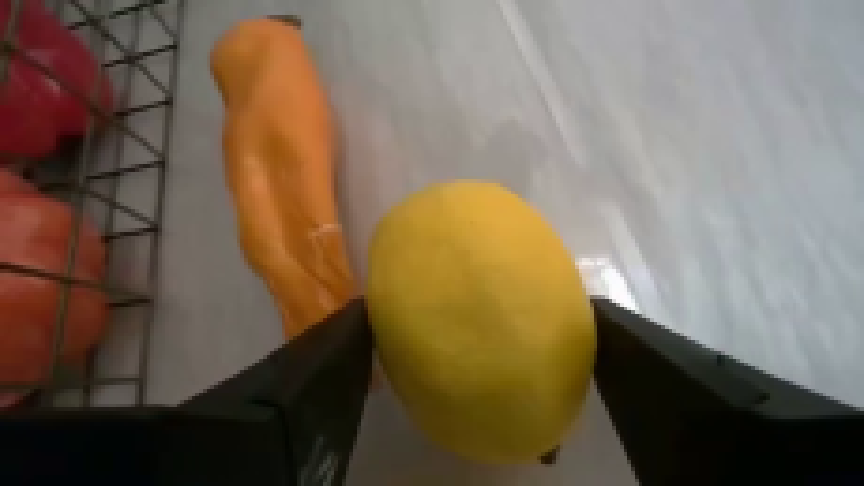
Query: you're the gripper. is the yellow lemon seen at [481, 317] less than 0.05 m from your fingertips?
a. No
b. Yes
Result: b.
